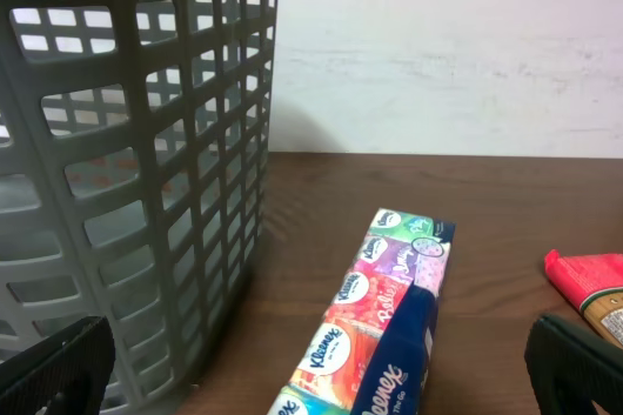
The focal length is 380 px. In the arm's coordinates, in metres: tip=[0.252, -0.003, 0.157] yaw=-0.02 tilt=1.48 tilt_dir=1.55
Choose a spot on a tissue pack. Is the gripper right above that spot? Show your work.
Tissue pack: pixel (357, 377)
Going straight down, the gripper lands: below the picture
Error right in the picture ≈ 0.020 m
Error up in the picture ≈ 0.072 m
Picture right, in the arm's axes = (cos(yaw), sin(yaw)) = (cos(-0.02), sin(-0.02)) = (1.000, -0.020)
Picture up, in the arm's axes = (-sin(yaw), cos(yaw)) = (0.020, 1.000)
Move = error right × picture right + error up × picture up = 0.020 × (1.000, -0.020) + 0.072 × (0.020, 1.000) = (0.021, 0.072) m
New position = tip + move = (0.252, -0.003) + (0.021, 0.072) = (0.273, 0.069) m
Distance to move = √(0.021² + 0.072²) = 0.075 m
Lined up (within 0.02 m)? 0.075 ≥ 0.02, so no
